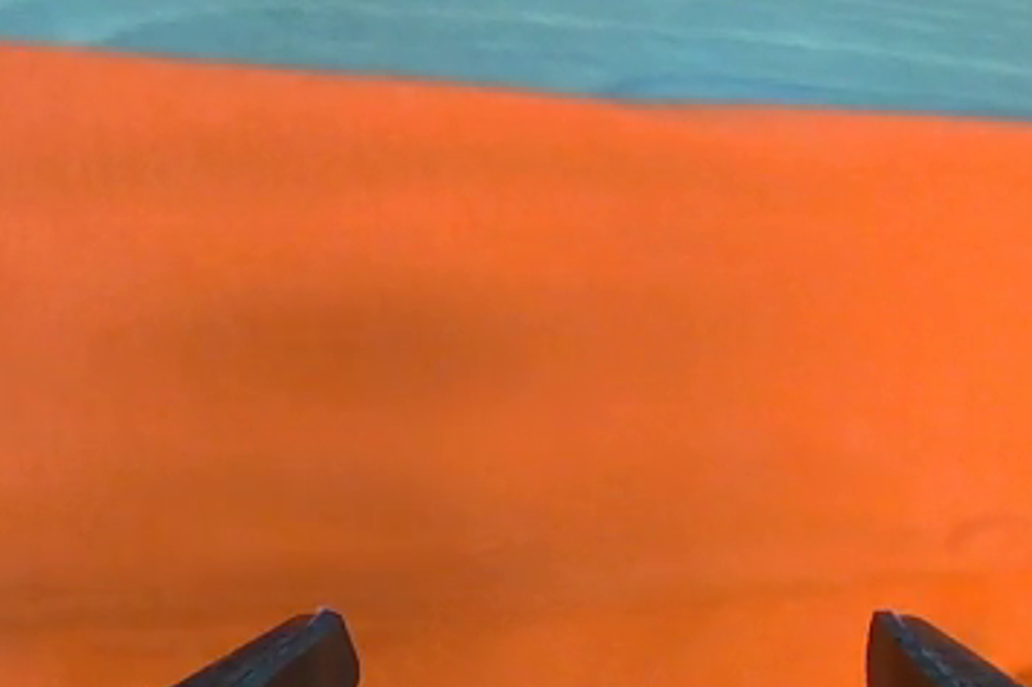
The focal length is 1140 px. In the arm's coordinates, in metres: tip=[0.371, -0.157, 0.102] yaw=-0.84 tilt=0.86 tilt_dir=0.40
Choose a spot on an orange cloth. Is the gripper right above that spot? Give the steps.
Orange cloth: at (126, 360)
Where the gripper would land: (479, 561)
Gap right in the image ≈ -0.062 m
Gap up in the image ≈ 0.039 m
Image right, in the arm's axes = (cos(yaw), sin(yaw)) = (cos(-0.84), sin(-0.84)) = (0.667, -0.745)
Image up, in the arm's axes = (-sin(yaw), cos(yaw)) = (0.745, 0.667)
Move = gap right × image right + gap up × image up = -0.062 × (0.667, -0.745) + 0.039 × (0.745, 0.667) = (-0.012, 0.072) m
Goal = tip + move = (0.371, -0.157) + (-0.012, 0.072) = (0.359, -0.085) m
Distance to move = √((-0.012)² + 0.072²) = 0.073 m
Lined up (within 0.02 m)? 0.073 ≥ 0.02, so no
